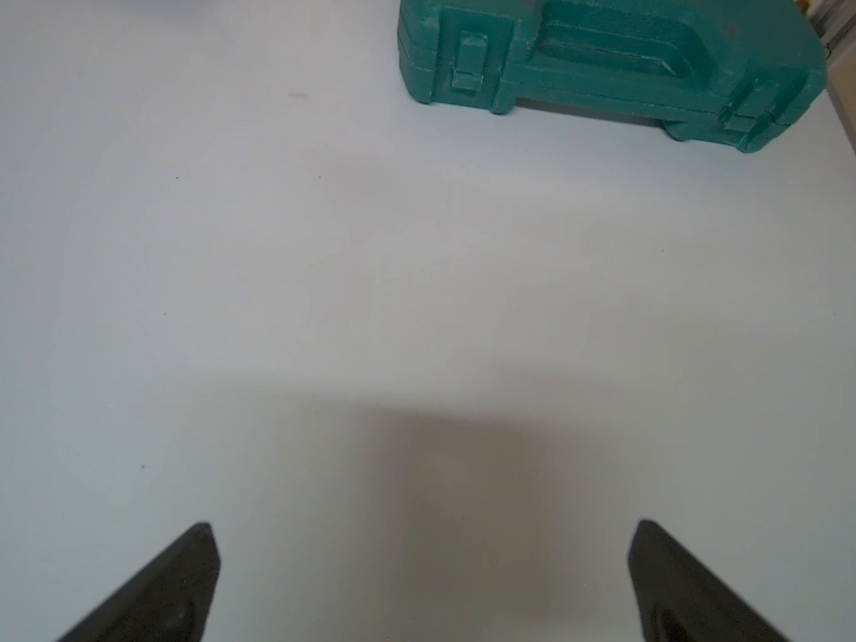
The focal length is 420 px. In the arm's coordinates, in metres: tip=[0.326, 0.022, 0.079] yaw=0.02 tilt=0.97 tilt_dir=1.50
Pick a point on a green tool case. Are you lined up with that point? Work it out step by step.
Green tool case: pixel (669, 34)
Spot straight below the gripper: (394, 555)
Gap right in the picture ≈ 0.148 m
Gap up in the picture ≈ 0.248 m
Picture right, in the arm's axes = (cos(yaw), sin(yaw)) = (cos(0.02), sin(0.02)) = (1.000, 0.020)
Picture up, in the arm's axes = (-sin(yaw), cos(yaw)) = (-0.020, 1.000)
Move = gap right × picture right + gap up × picture up = 0.148 × (1.000, 0.020) + 0.248 × (-0.020, 1.000) = (0.143, 0.251) m
New position = tip + move = (0.326, 0.022) + (0.143, 0.251) = (0.469, 0.273) m
Distance to move = √(0.143² + 0.251²) = 0.289 m
Lined up (within 0.02 m)? 0.289 ≥ 0.02, so no
